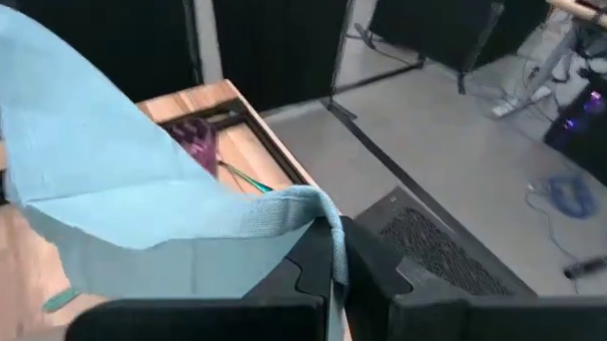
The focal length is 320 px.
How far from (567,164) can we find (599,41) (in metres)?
0.740

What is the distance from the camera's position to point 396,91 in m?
2.429

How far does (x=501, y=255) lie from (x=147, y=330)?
187.1cm

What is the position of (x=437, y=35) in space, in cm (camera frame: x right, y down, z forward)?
(105.7, -106.5, 254.9)

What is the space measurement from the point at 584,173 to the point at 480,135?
646mm

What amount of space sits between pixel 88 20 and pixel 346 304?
1465mm

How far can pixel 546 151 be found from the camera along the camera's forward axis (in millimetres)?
2144

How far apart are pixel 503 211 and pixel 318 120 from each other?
119.0cm

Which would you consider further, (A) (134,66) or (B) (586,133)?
(B) (586,133)

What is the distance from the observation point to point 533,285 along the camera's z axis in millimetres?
1488

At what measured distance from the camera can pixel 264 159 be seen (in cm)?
72.3

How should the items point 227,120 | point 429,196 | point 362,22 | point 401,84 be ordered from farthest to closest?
point 362,22, point 401,84, point 429,196, point 227,120

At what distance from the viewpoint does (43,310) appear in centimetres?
47.2

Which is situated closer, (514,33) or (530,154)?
(530,154)

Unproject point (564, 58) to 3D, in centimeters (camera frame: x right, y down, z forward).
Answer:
(191.5, -82.4, 237.8)

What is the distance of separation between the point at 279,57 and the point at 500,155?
1.518m

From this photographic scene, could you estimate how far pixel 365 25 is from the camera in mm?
2937

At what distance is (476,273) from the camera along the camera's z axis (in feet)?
2.732

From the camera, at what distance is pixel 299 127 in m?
2.052

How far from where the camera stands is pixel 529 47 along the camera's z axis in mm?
2932

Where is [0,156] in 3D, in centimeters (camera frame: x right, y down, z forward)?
(-62.2, -3.0, 64.8)

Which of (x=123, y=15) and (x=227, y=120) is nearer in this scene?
(x=227, y=120)

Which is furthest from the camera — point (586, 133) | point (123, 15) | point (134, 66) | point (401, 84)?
point (401, 84)
